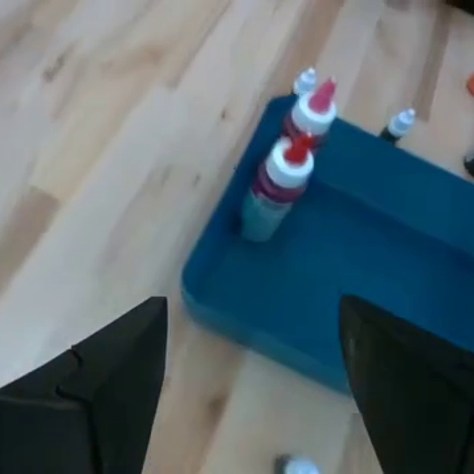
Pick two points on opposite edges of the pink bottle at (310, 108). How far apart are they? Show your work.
True size: about 2.7 cm
Edge pixels: (297, 102), (332, 120)
Apparent size = sqrt((332 - 297)^2 + (120 - 102)^2) = 39 px
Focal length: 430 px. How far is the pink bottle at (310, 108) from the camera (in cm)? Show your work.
Depth = focal length * true size / apparent size = 430 * 2.7 / 39 = 29.8 cm
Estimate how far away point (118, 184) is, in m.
0.351
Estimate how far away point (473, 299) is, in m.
0.371
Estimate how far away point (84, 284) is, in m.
0.314
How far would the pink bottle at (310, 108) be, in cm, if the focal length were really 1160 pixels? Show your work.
Depth = focal length * true size / apparent size = 1160 * 2.7 / 39 = 80.3 cm
